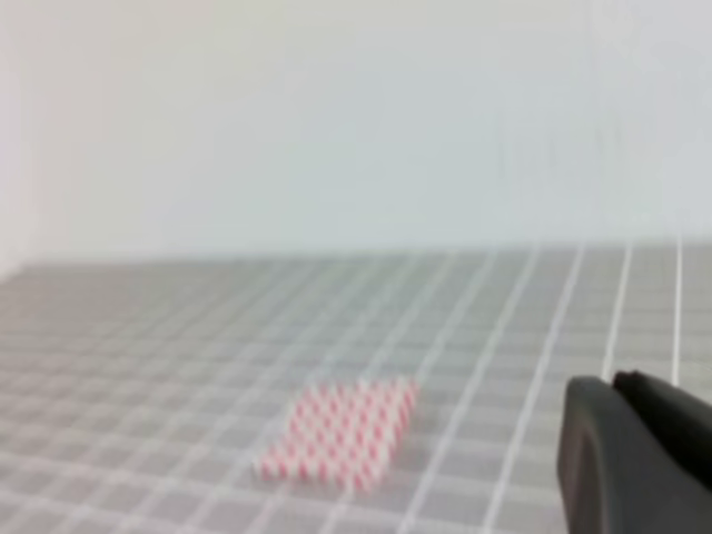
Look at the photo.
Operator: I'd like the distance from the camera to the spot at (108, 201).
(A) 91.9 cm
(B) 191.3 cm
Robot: (A) 91.9 cm
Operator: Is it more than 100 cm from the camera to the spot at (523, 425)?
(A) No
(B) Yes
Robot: (A) No
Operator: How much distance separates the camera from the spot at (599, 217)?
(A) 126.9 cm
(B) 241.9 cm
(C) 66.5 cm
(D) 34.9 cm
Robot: (C) 66.5 cm
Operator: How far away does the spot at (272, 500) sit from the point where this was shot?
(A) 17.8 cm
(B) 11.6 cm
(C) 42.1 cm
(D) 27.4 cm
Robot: (C) 42.1 cm
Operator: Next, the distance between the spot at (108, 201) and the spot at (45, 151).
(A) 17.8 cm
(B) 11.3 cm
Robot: (B) 11.3 cm
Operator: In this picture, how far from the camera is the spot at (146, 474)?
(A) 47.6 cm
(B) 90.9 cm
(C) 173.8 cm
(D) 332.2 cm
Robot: (A) 47.6 cm
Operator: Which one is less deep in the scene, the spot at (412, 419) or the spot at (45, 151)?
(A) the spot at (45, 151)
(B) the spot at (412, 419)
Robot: (B) the spot at (412, 419)
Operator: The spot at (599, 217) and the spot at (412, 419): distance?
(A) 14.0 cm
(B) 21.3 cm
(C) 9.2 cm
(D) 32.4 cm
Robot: (D) 32.4 cm
